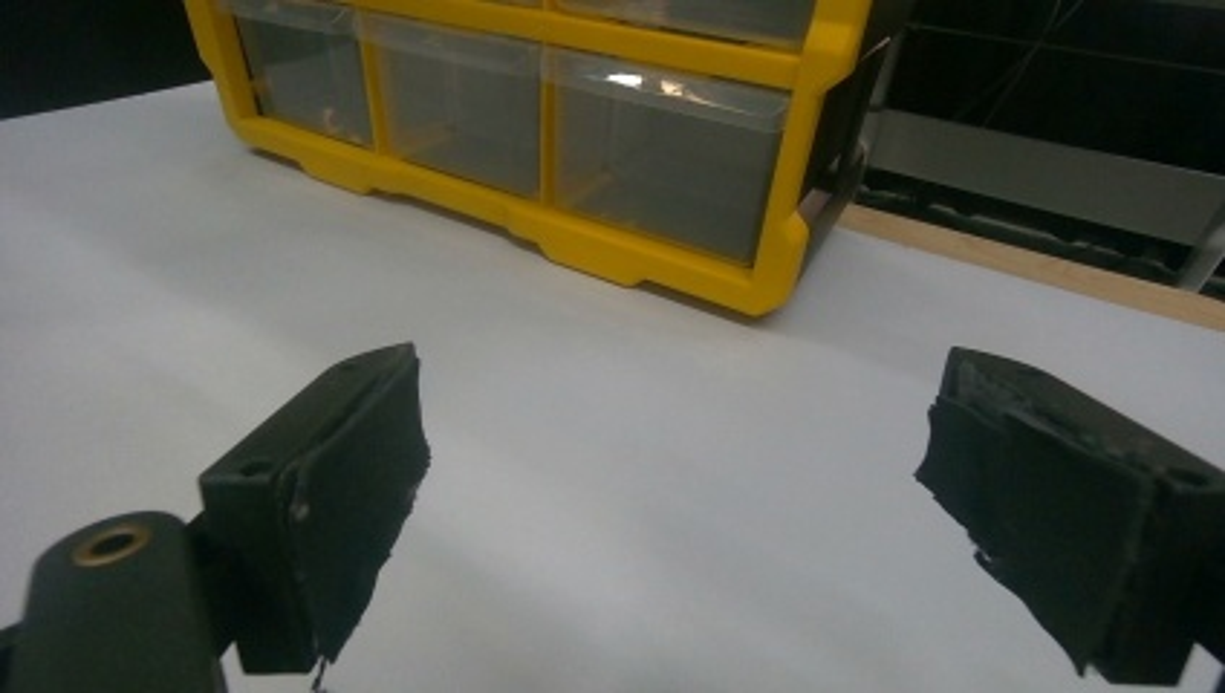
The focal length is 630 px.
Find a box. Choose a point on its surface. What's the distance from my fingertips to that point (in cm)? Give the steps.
Where the fingertips would meet: pixel (661, 382), depth ≈ 11.2 cm
Box: pixel (668, 134), depth ≈ 28.1 cm
Ahead = object depth - fingertip depth = 28.1 - 11.2 = 16.9 cm
Right of the fingertips ≈ 1.7 cm
Down from the fingertips ≈ -10.1 cm
Total distance = sqrt(ahead^2 + right^2 + down^2) = sqrt(16.9^2 + 1.7^2 + (-10.1)^2) = 19.8 cm
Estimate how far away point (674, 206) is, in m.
0.30
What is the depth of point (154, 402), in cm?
23.5
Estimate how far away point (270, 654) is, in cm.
6.8
